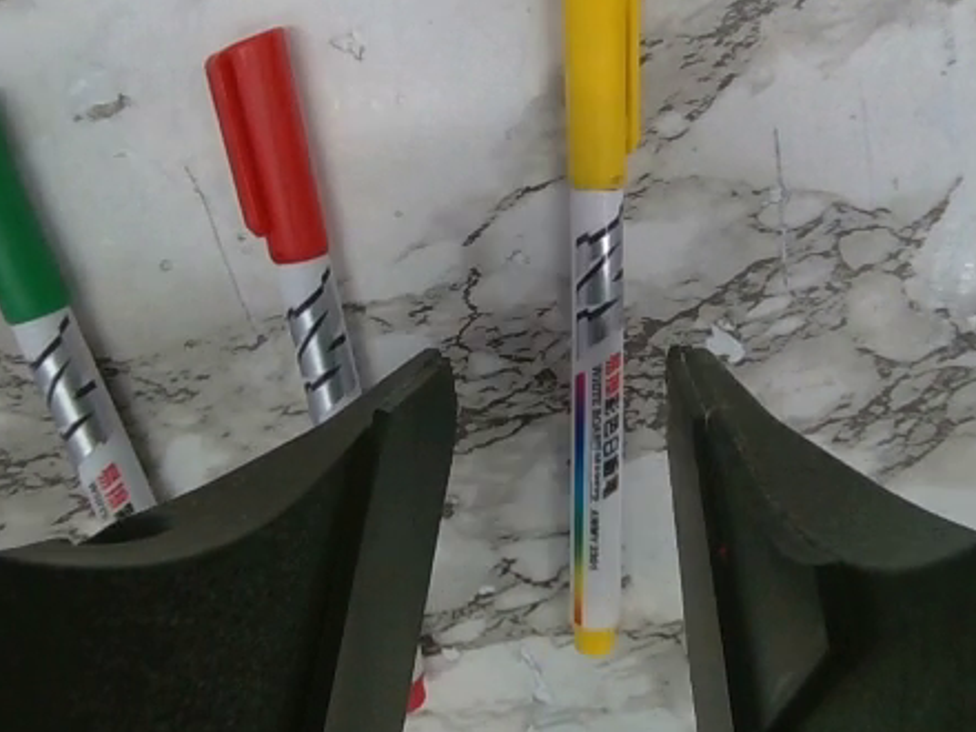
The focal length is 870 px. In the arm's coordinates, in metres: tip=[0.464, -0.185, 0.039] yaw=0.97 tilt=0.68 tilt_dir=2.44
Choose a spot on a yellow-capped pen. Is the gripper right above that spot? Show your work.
Yellow-capped pen: at (597, 271)
Spot straight below the gripper: (553, 322)
Offset right in the image ≈ 0.008 m
Offset up in the image ≈ 0.011 m
Image right, in the arm's axes = (cos(yaw), sin(yaw)) = (cos(0.97), sin(0.97)) = (0.565, 0.825)
Image up, in the arm's axes = (-sin(yaw), cos(yaw)) = (-0.825, 0.565)
Move = offset right · image right + offset up · image up = 0.008 · (0.565, 0.825) + 0.011 · (-0.825, 0.565) = (-0.005, 0.013) m
New position = tip + move = (0.464, -0.185) + (-0.005, 0.013) = (0.459, -0.172) m
Length of the move = √((-0.005)² + 0.013²) = 0.014 m
Lined up (within 0.02 m)? 0.014 < 0.02, so yes
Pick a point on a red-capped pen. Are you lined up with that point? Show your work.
Red-capped pen: at (280, 171)
Spot straight below the gripper: (553, 322)
Offset right in the image ≈ -0.049 m
Offset up in the image ≈ 0.032 m
Image right, in the arm's axes = (cos(yaw), sin(yaw)) = (cos(0.97), sin(0.97)) = (0.565, 0.825)
Image up, in the arm's axes = (-sin(yaw), cos(yaw)) = (-0.825, 0.565)
Move = offset right · image right + offset up · image up = -0.049 · (0.565, 0.825) + 0.032 · (-0.825, 0.565) = (-0.054, -0.022) m
New position = tip + move = (0.464, -0.185) + (-0.054, -0.022) = (0.410, -0.207) m
Length of the move = √((-0.054)² + (-0.022)²) = 0.058 m
Lined up (within 0.02 m)? 0.058 ≥ 0.02, so no
